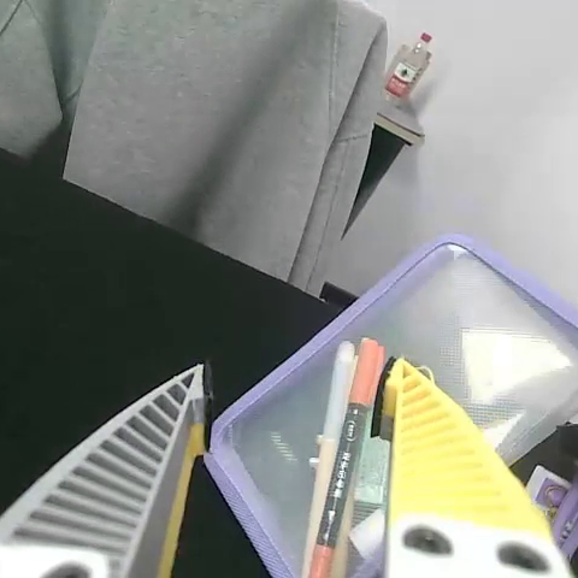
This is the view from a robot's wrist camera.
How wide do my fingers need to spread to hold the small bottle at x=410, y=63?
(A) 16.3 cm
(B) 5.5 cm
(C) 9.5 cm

C

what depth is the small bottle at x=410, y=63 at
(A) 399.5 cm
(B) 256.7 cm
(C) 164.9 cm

C

